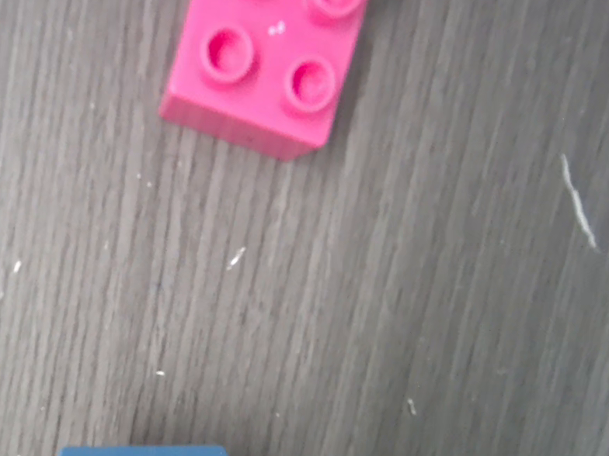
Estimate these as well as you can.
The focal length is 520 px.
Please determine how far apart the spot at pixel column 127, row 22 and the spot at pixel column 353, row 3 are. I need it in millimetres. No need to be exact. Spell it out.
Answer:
forty-six millimetres
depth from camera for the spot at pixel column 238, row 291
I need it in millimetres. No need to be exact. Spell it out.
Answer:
one hundred twenty millimetres
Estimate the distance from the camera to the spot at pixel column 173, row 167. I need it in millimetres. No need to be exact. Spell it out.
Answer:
one hundred fifteen millimetres
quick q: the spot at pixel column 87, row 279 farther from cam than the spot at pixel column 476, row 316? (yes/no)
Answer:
no
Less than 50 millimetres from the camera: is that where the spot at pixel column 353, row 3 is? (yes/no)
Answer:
no
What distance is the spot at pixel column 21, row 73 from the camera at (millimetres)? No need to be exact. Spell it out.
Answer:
one hundred four millimetres
